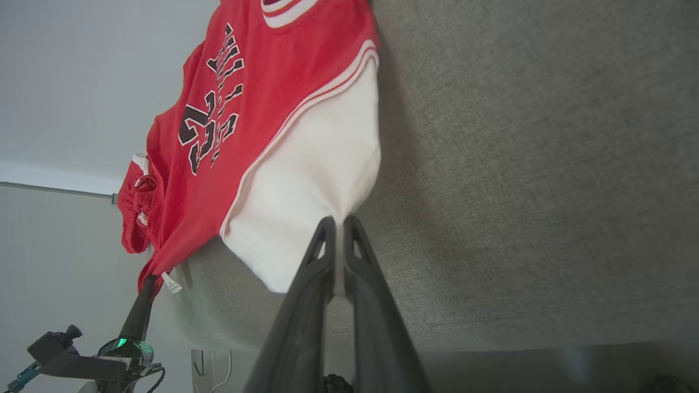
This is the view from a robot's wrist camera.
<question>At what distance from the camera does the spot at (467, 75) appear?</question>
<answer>0.106 m</answer>
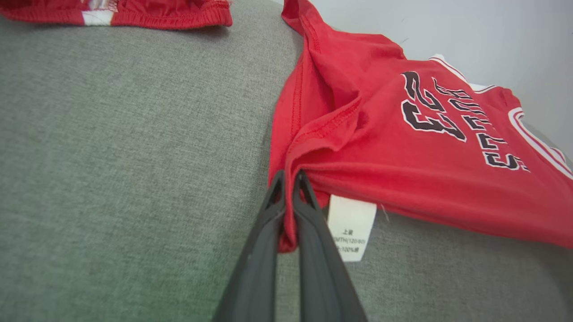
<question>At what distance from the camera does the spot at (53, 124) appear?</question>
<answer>0.105 m</answer>
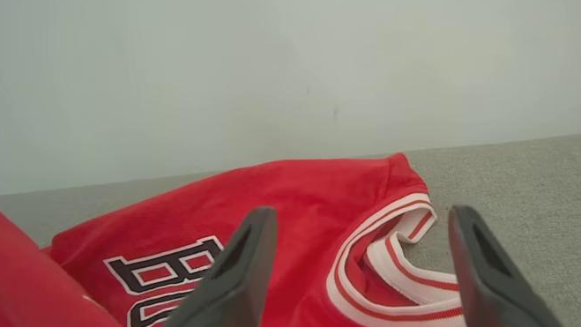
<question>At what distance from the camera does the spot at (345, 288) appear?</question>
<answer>0.212 m</answer>
